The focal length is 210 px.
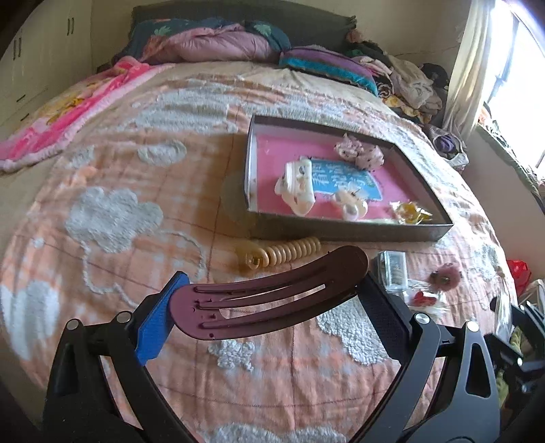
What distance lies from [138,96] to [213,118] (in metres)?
0.328

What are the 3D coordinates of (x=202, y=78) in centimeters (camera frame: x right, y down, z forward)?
(-22.9, -45.9, 55.9)

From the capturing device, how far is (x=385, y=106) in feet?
2.641

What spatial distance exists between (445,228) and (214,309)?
310 millimetres

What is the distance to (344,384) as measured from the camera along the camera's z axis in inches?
5.00

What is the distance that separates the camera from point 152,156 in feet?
0.865

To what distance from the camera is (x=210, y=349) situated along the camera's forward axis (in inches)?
5.25

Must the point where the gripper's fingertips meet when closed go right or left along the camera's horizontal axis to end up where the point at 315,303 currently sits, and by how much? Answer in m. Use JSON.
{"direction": "right", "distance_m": 0.022}

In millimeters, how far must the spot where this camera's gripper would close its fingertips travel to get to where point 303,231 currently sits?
78

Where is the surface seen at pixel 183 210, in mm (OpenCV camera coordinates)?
(-95, -7, 214)

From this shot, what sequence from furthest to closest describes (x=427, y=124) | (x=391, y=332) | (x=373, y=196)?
(x=427, y=124) → (x=373, y=196) → (x=391, y=332)

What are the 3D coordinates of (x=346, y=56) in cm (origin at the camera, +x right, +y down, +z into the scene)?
(65.3, -140.6, 134.7)

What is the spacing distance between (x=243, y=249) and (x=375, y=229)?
14.0 centimetres

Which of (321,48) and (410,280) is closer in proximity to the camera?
(410,280)

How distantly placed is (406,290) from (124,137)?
488mm

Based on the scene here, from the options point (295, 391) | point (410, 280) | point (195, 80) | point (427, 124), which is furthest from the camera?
point (427, 124)

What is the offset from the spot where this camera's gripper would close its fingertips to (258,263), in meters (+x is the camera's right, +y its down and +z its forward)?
(-0.011, 0.004, 0.043)

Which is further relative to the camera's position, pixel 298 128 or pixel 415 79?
pixel 415 79

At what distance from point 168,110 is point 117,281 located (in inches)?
15.15

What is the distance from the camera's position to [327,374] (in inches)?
5.23

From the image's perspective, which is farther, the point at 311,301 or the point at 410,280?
the point at 410,280

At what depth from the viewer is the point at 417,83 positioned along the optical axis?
113.3cm

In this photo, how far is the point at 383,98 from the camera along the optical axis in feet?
4.182

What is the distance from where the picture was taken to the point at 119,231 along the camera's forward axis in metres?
0.177

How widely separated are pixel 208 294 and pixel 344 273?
0.070 meters

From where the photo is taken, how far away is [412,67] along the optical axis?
120.3 centimetres

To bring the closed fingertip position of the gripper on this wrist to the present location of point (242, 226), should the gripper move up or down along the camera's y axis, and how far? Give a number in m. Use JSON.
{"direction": "up", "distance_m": 0.025}
